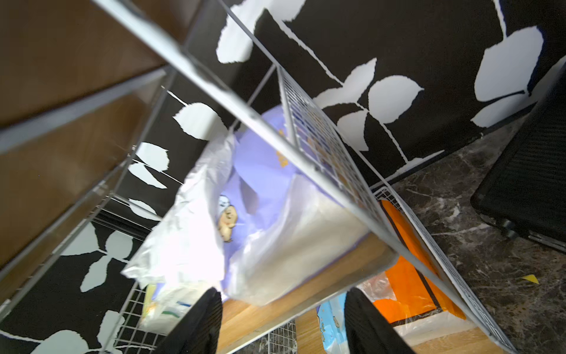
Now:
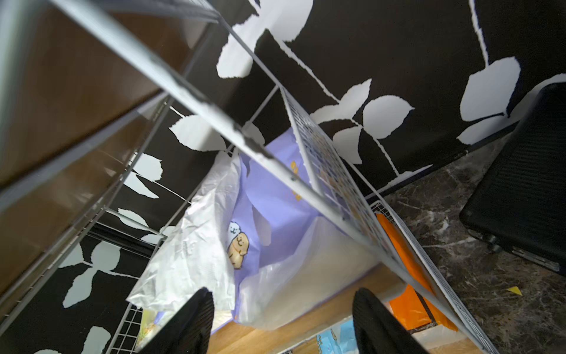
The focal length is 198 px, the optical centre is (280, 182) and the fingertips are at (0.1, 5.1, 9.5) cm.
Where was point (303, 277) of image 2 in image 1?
[288, 247]
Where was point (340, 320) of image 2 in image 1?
[330, 294]
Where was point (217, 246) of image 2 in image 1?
[206, 218]
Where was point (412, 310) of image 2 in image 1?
[416, 296]
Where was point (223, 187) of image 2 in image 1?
[215, 163]
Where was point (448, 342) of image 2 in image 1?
[455, 331]
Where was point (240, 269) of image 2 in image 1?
[229, 242]
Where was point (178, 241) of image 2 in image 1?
[171, 217]
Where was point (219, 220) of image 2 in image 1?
[209, 194]
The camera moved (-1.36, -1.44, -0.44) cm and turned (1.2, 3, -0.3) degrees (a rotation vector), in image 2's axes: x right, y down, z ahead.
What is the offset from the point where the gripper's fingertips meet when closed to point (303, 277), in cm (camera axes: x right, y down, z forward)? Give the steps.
Same point in image 1: (288, 247)
Lens distortion: small
With the camera's turn undone = (288, 247) rotated by (-1.2, -3, 0.3) degrees = (277, 252)
Disparity in x = 277 - 303 = -26 px
Pixels from centre = 277 - 280 = -3 px
Depth = (focal length * move right - pixels from centre * move ahead) / disparity = (198 * (-1.36) - (-3) * (-0.44)) / (-26) = (-269.28 - 1.32) / (-26) = -270.6 / (-26) = 10.4 cm
Right of the camera ≈ 1.2 cm
Down from the camera ≈ 4.7 cm
Offset = (right, down, depth) - fingertips = (1.2, 4.7, 10.4) - (0.1, 5.1, 9.5) = (1.1, -0.4, 0.9) cm
If I closed now, would that point be between the fingertips? maybe
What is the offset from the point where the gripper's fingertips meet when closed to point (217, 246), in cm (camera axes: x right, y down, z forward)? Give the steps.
Same point in image 1: (206, 218)
Lens distortion: small
With the camera's turn undone = (206, 218) rotated by (-1.2, -3, 0.3) degrees = (193, 223)
Disparity in x = 193 - 217 = -24 px
Pixels from centre = 193 - 280 = -87 px
Depth = (focal length * move right - pixels from centre * move ahead) / disparity = (198 * (-1.36) - (-87) * (-0.44)) / (-24) = (-269.28 - 38.28) / (-24) = -307.56 / (-24) = 12.8 cm
Right of the camera ≈ -4.1 cm
Down from the camera ≈ 3.9 cm
Offset = (right, down, depth) - fingertips = (-4.1, 3.9, 12.8) - (0.1, 5.1, 9.5) = (-4.2, -1.2, 3.3) cm
If I closed now, would that point be between the fingertips? no
